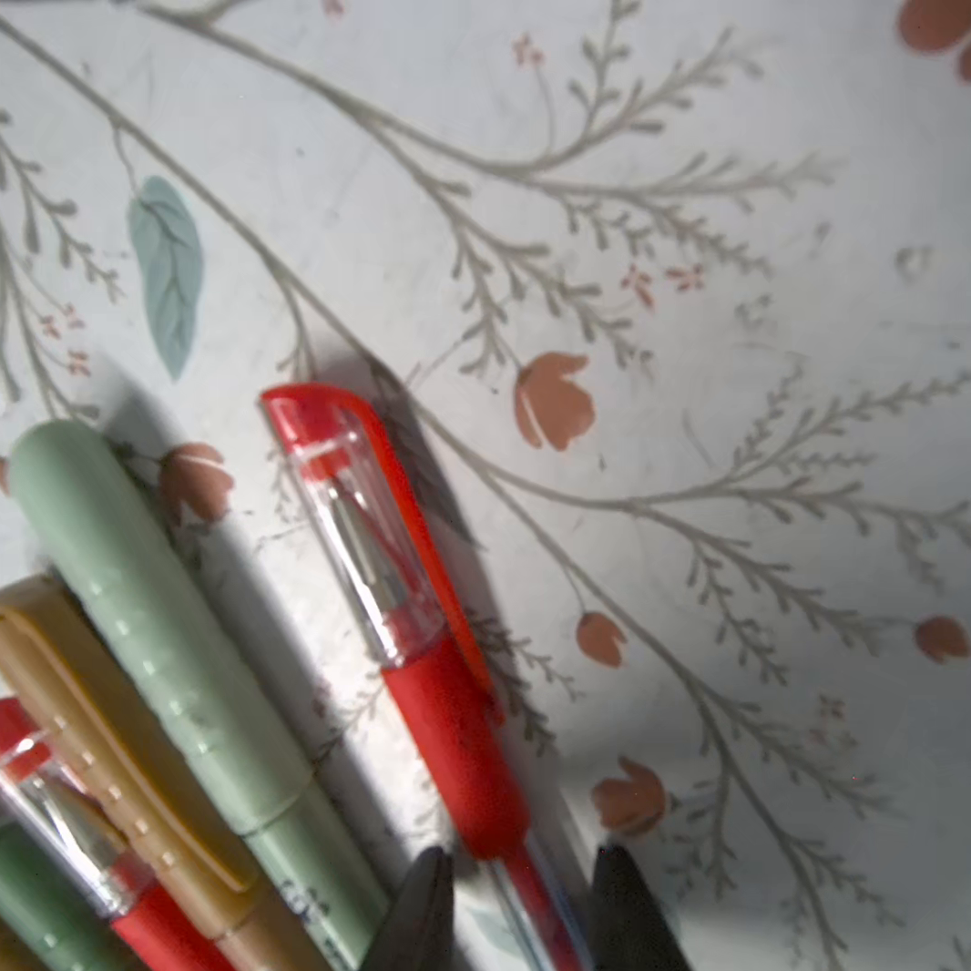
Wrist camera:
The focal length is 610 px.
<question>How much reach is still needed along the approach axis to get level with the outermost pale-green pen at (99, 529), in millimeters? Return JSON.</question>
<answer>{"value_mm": 10}</answer>
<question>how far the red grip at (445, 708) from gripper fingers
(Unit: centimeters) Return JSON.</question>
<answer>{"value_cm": 3.3}</answer>
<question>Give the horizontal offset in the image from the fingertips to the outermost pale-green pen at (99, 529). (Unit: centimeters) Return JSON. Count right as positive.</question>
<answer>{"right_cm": -5.7}</answer>
